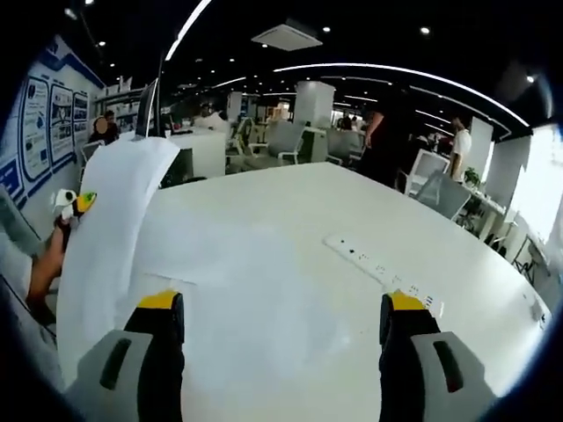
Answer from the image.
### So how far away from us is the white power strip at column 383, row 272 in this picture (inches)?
approximately 12.1 inches

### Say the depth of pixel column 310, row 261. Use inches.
approximately 12.8 inches

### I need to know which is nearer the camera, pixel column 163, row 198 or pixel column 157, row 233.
pixel column 157, row 233

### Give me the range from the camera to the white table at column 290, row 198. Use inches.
approximately 21.5 inches

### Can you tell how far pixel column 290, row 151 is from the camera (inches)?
approximately 84.7 inches

